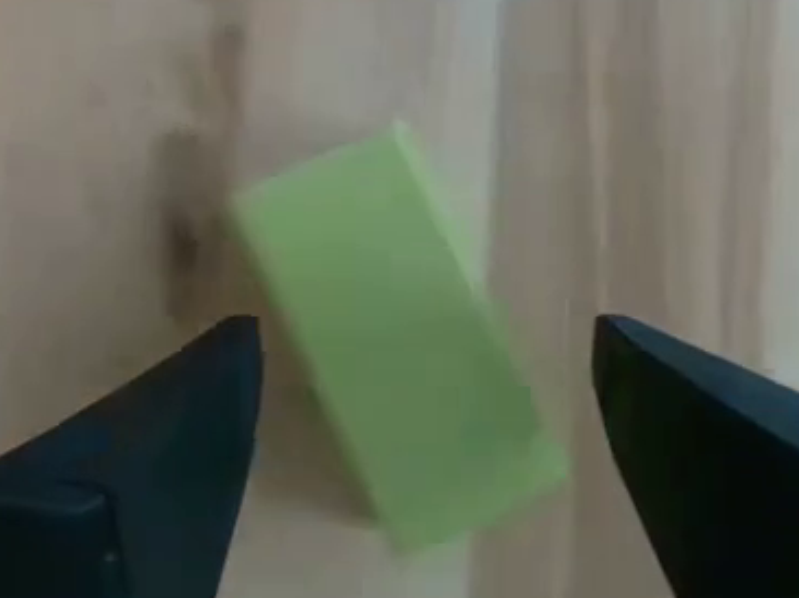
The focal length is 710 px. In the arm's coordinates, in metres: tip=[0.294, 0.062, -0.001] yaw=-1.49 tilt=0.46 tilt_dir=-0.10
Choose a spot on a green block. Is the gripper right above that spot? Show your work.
Green block: pixel (396, 335)
Spot straight below the gripper: (437, 342)
Error right in the image ≈ -0.007 m
Error up in the image ≈ 0.002 m
Image right, in the arm's axes = (cos(yaw), sin(yaw)) = (cos(-1.49), sin(-1.49)) = (0.081, -0.997)
Image up, in the arm's axes = (-sin(yaw), cos(yaw)) = (0.997, 0.081)
Move = error right · image right + error up · image up = -0.007 · (0.081, -0.997) + 0.002 · (0.997, 0.081) = (0.001, 0.007) m
New position = tip + move = (0.294, 0.062) + (0.001, 0.007) = (0.295, 0.069) m
Length of the move = √(0.001² + 0.007²) = 0.007 m
Lined up (within 0.02 m)? 0.007 < 0.02, so yes
